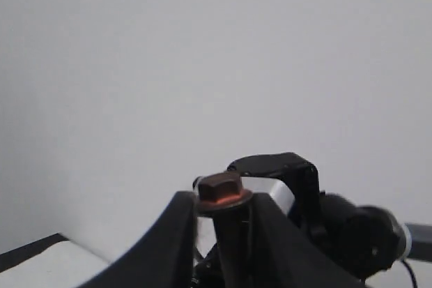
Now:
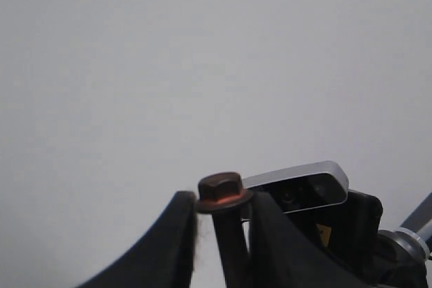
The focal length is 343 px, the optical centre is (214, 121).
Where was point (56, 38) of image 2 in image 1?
[142, 10]
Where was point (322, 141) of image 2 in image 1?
[361, 183]
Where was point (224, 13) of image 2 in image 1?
[303, 30]
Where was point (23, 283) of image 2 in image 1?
[45, 218]
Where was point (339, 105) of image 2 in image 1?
[391, 153]
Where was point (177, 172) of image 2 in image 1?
[210, 165]
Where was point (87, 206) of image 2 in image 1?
[121, 169]
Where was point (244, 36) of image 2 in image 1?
[315, 57]
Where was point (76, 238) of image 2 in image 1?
[103, 194]
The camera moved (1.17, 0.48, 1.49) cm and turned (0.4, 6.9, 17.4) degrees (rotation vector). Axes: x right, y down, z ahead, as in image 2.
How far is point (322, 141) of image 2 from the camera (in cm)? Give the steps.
In image 1: (361, 183)
Lens distortion: small
With the camera's turn undone = (361, 183) rotated by (-0.4, -6.9, -17.4) degrees = (326, 144)
Disparity in x = 326 − 322 = 4 px, too small to triangulate
Depth ≈ 61.0 cm
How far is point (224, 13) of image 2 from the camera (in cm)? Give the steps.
In image 1: (303, 30)
Lens distortion: small
With the camera's turn undone = (303, 30) rotated by (-0.4, -6.9, -17.4) degrees = (231, 18)
Disparity in x = 231 − 224 = 7 px, too small to triangulate
Depth ≈ 59.2 cm
